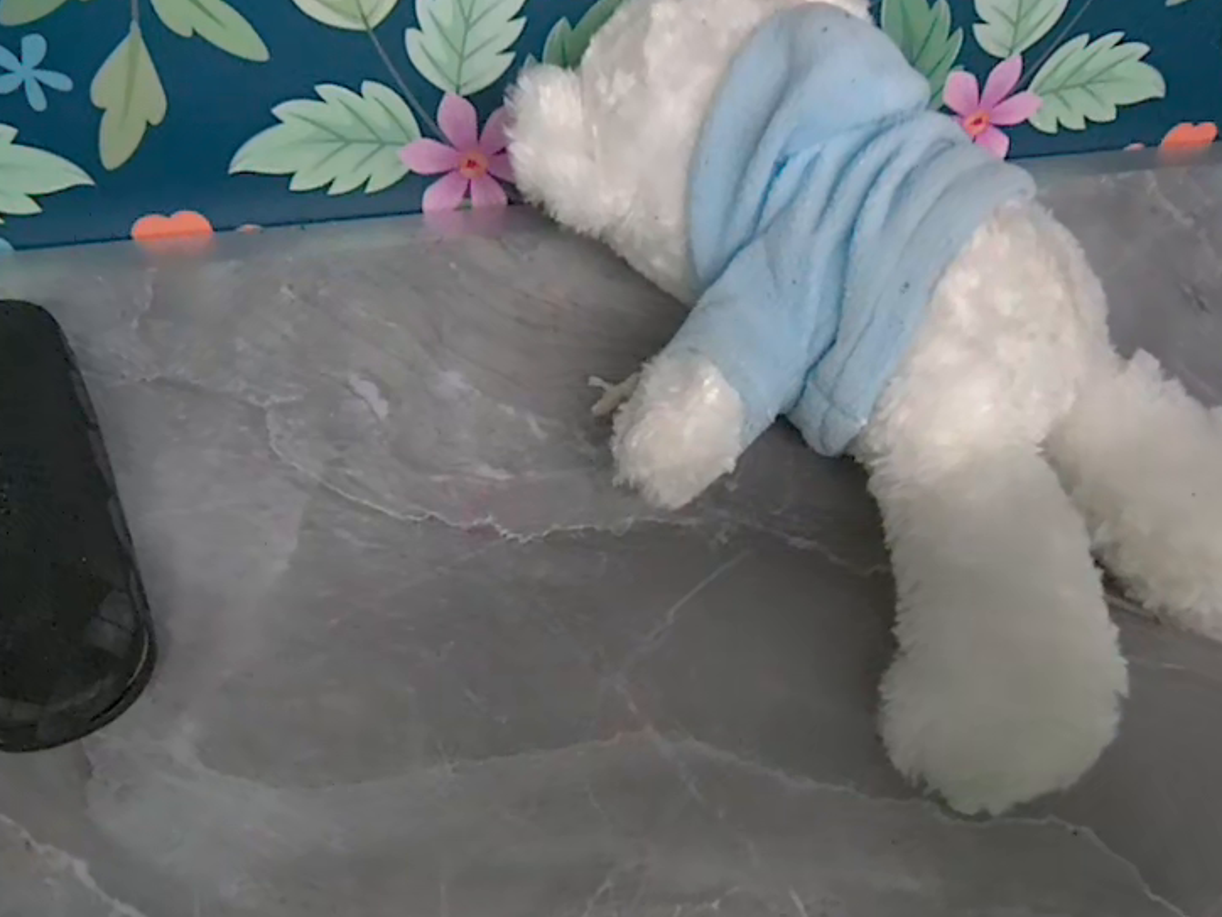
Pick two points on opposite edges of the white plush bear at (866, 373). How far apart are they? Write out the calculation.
Real size ≈ 25.8 cm
Opposite edges: (582, 61), (1118, 649)
Apparent size = √((1118 - 582)² + (649 - 61)²) = 796 px
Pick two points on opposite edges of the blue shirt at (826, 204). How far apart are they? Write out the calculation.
Real size ≈ 11.4 cm
Opposite edges: (714, 363), (919, 74)
Apparent size = √((919 - 714)² + (363 - 74)²) = 354 px
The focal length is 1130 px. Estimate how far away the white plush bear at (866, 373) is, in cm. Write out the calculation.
Depth = focal length × real size / apparent size = 1130 × 25.8 / 796 = 36.6 cm
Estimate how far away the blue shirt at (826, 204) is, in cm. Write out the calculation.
Depth = focal length × real size / apparent size = 1130 × 11.4 / 354 = 36.4 cm
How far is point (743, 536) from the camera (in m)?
0.418
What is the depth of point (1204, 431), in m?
0.386
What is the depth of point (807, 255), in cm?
36.6
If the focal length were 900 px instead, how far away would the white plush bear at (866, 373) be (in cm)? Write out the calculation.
Depth = focal length × real size / apparent size = 900 × 25.8 / 796 = 29.2 cm
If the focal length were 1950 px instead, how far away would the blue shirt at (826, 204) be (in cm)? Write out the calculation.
Depth = focal length × real size / apparent size = 1950 × 11.4 / 354 = 62.8 cm
